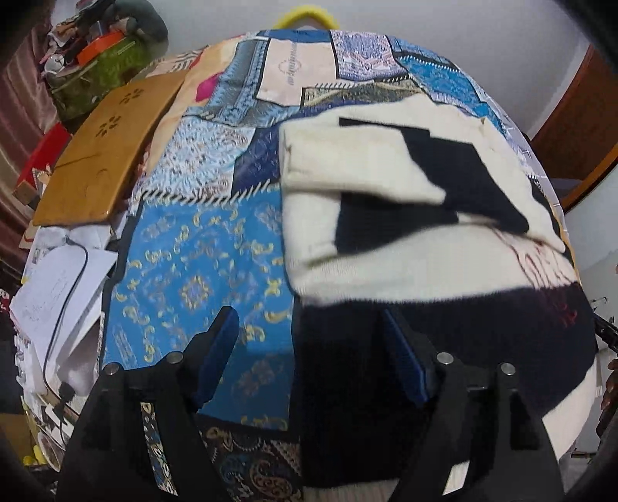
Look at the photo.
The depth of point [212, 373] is 7.5 centimetres.
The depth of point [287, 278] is 16.6 centimetres.
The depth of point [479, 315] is 11.1 centimetres.
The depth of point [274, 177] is 22.0 centimetres.
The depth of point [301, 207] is 16.8 centimetres.
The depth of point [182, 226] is 22.2 centimetres.
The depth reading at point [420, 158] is 18.9 centimetres.
